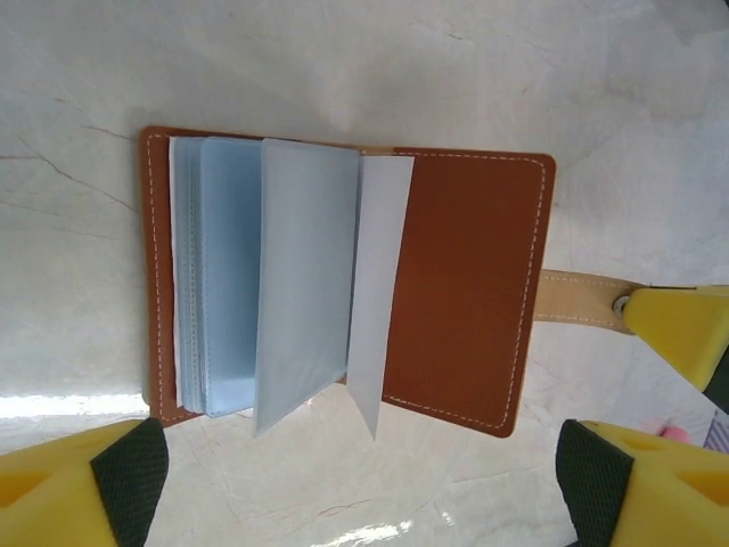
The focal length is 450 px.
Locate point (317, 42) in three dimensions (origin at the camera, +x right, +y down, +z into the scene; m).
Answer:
(-0.015, -0.088, 0.168)

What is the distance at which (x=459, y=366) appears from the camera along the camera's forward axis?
169 mm

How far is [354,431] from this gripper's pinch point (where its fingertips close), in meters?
0.139

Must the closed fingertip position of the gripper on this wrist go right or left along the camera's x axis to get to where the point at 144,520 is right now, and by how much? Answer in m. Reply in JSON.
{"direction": "left", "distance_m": 0.042}

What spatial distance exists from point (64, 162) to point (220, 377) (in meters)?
0.084

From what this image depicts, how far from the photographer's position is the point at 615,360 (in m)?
0.375

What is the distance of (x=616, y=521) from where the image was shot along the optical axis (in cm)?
7.3

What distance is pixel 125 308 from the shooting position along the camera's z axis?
0.499 feet

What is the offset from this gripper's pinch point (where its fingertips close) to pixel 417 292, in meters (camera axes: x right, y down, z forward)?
(0.022, -0.029, 0.078)

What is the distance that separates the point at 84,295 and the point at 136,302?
1.6 centimetres

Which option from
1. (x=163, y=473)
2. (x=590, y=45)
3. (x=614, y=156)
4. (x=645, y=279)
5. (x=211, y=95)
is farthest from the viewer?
(x=645, y=279)

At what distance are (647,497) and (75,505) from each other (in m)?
0.084

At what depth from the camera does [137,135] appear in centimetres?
14.2

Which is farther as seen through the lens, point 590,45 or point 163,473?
point 590,45

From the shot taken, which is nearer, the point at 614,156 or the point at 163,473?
the point at 163,473

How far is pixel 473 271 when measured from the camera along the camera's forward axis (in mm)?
161

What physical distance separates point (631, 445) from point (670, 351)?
10.6 cm

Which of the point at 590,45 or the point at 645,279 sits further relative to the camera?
the point at 645,279

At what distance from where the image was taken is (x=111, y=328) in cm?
15.1

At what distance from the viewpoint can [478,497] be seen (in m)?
0.305

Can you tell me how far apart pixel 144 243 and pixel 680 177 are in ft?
1.331

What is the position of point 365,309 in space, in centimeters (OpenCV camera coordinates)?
(0.3, 1.3, 16.9)

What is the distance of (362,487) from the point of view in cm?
23.8

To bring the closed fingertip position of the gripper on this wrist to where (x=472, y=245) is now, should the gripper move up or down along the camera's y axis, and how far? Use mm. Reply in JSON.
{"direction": "up", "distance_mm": 46}

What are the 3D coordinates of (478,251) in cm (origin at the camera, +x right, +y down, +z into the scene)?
(4.3, -0.8, 15.9)

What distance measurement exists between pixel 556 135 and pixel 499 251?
0.144 metres

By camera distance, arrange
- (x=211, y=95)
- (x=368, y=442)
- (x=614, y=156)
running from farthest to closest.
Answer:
(x=614, y=156) > (x=368, y=442) > (x=211, y=95)
